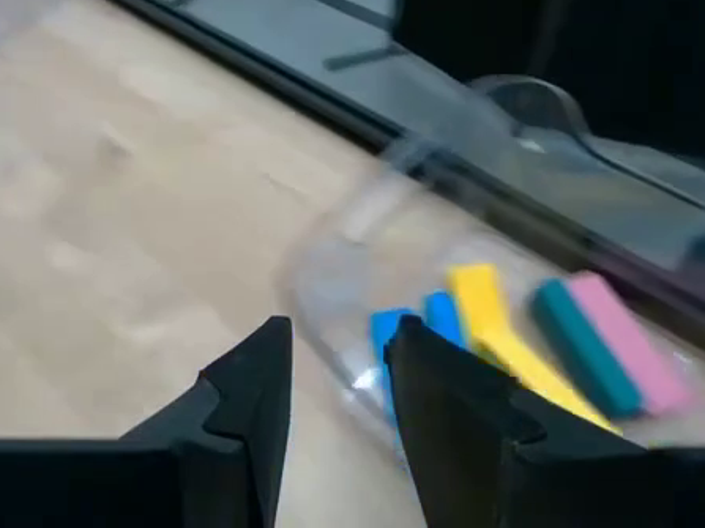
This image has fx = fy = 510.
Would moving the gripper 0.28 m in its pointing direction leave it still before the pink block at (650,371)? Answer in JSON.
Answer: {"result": false}
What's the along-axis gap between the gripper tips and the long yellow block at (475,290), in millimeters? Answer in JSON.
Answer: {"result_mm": 155}
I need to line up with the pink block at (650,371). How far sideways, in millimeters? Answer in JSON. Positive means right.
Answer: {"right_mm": 162}
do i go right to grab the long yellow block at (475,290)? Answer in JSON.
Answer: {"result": true}
